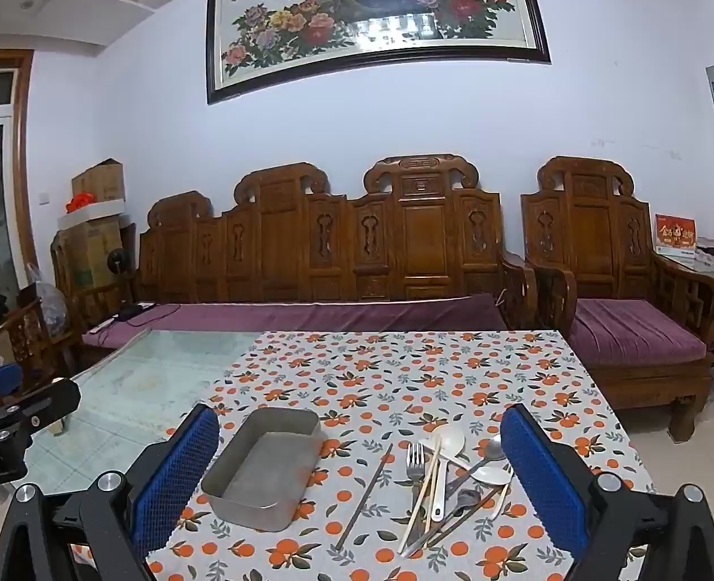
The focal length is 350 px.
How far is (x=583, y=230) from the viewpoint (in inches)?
52.31

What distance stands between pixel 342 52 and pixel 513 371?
1615 millimetres

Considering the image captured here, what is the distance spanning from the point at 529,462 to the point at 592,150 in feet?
5.756

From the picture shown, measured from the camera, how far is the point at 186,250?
1849 millimetres

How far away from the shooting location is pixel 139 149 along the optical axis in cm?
186.0

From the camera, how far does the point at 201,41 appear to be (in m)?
1.562

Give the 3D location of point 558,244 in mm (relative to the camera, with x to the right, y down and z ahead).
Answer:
(905, -218, 1371)

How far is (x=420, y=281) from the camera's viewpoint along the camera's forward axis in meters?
1.528

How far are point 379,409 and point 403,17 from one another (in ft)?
5.689

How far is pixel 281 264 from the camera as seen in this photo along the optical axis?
169.9 cm

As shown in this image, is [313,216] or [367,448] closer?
[367,448]

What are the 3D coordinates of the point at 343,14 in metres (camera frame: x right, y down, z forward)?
(-0.071, -1.424, 1.366)

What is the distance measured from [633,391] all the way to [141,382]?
1.476m

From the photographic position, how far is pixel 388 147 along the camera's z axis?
1.531 meters

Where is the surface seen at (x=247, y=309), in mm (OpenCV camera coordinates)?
(-521, 87, 1593)

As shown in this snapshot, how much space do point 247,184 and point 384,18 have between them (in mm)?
1130

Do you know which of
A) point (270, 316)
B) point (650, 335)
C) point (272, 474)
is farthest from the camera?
point (270, 316)

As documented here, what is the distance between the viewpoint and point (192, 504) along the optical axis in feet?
1.287

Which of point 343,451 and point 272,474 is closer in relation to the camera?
point 272,474

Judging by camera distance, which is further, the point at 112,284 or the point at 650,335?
the point at 112,284

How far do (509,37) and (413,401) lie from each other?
1.676 meters

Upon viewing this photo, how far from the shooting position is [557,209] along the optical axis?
1.359m

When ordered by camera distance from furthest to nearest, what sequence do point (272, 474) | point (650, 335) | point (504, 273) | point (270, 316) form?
1. point (270, 316)
2. point (504, 273)
3. point (650, 335)
4. point (272, 474)
